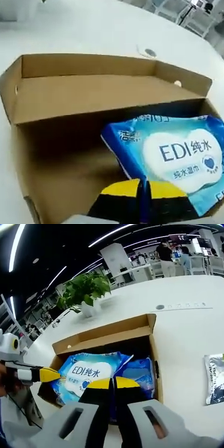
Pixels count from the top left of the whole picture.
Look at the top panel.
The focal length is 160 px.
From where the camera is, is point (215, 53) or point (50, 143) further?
point (215, 53)

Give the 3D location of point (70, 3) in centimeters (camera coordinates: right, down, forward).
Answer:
(-20.0, -43.9, 53.6)

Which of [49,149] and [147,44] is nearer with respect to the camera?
[49,149]

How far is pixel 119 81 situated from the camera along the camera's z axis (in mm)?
276

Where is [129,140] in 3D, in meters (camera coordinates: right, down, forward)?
(0.015, 0.025, 0.140)

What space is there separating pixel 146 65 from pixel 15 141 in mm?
309

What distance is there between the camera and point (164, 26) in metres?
0.733

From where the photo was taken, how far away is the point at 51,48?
13.18 inches

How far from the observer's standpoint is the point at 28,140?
147 millimetres

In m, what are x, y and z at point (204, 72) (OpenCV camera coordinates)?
(0.369, -0.160, 0.544)

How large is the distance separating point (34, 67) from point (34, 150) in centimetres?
14.4

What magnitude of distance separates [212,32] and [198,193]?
3.536 metres

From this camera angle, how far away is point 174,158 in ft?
0.445

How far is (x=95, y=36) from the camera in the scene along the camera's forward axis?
1.392 ft

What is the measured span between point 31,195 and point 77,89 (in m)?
0.147

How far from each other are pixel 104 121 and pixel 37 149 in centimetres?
8.8

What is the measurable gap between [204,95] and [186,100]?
6.0 cm

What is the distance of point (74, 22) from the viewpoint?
1.450 ft

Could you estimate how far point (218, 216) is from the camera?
200mm

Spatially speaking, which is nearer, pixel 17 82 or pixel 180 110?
pixel 17 82

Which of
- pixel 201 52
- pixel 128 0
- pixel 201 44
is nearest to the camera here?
pixel 201 52

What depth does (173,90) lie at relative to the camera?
0.857 feet

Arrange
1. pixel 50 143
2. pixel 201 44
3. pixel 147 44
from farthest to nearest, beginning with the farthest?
pixel 201 44
pixel 147 44
pixel 50 143
